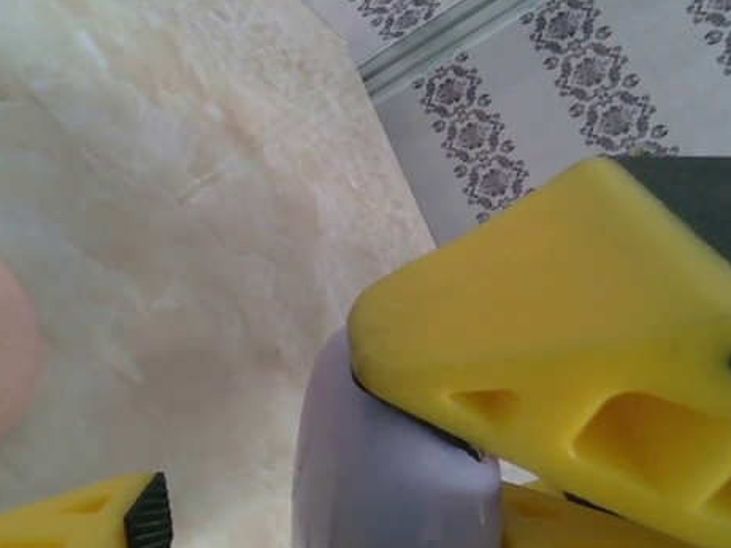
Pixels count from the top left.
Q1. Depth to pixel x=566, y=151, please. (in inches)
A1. The camera is 26.5in from pixel x=566, y=151.

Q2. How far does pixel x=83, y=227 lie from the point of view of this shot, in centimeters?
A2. Around 18.4cm.

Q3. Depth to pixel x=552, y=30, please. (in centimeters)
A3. 68.7cm, roughly.

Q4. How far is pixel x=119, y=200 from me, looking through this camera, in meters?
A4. Maybe 0.206m.

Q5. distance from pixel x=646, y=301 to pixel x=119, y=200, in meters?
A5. It's about 0.186m.

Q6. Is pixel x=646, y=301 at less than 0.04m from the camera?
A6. no

